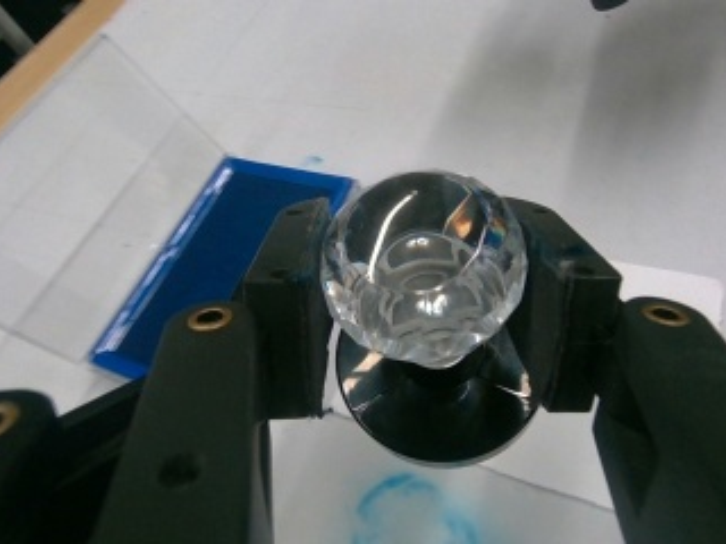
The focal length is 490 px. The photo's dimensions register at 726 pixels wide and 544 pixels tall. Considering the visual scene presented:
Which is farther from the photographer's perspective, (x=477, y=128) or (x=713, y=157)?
(x=477, y=128)

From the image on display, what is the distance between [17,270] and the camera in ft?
0.82

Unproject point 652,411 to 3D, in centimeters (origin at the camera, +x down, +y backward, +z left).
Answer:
(1.7, -5.9, -3.6)

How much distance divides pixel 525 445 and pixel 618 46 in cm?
24.6

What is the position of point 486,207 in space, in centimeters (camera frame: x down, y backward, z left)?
(-1.1, -8.0, -2.0)

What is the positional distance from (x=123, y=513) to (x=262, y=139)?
294 mm

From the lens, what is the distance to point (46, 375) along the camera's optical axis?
0.850ft

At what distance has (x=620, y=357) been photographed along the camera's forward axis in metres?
0.07

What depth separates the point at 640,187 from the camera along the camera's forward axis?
0.770 feet

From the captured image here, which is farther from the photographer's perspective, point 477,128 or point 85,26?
point 85,26

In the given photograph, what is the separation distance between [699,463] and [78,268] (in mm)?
318

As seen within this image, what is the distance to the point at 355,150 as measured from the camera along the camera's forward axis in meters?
0.29

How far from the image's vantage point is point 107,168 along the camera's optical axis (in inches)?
10.09

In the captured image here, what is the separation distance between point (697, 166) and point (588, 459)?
156mm

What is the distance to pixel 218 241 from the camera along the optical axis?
10.22 inches

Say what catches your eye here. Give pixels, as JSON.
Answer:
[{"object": "faceted clear stamp", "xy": [425, 282]}]

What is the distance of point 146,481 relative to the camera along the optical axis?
0.162ft

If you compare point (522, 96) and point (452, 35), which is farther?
point (452, 35)
